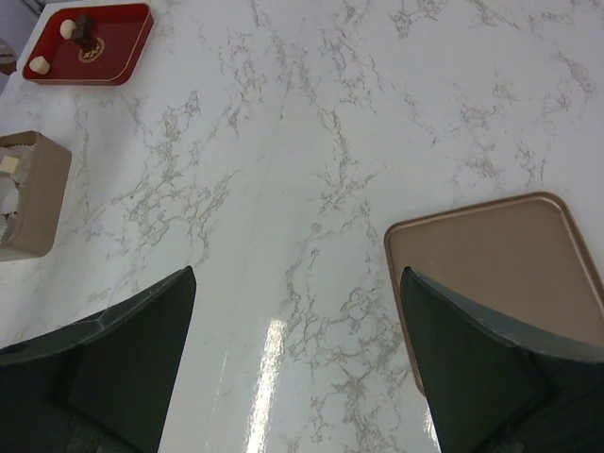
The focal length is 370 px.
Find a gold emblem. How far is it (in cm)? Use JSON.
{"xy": [87, 57], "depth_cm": 66.0}
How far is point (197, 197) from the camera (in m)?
0.500
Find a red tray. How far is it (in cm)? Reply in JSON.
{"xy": [123, 25], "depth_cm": 66.3}
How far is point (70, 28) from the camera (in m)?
0.685
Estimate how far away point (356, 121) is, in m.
0.476
